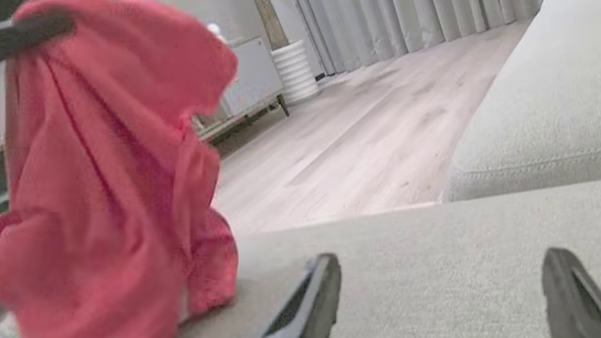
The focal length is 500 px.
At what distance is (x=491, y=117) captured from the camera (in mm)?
598

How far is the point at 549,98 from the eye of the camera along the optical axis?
550 mm

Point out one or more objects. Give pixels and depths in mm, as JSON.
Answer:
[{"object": "garment", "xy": [97, 198], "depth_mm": 343}]

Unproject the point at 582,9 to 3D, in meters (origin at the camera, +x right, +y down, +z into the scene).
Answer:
(0.539, -0.318, 0.914)

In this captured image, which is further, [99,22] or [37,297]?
[99,22]

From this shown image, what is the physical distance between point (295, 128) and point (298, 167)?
2.499 feet

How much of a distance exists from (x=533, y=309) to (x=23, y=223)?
292 millimetres

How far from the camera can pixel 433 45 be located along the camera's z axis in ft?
12.087

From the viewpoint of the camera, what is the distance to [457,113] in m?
1.913

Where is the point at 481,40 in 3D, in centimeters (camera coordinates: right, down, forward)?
(114.6, -84.0, 315.8)

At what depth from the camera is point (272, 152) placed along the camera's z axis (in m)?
2.544

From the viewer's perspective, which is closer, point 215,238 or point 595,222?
point 595,222

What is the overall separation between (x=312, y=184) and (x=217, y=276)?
1.499 metres

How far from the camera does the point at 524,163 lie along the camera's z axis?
1.609 feet

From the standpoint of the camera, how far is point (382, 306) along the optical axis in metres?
0.279

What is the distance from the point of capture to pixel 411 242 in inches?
13.60

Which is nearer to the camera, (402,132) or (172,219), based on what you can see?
(172,219)

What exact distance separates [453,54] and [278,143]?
1.267 m
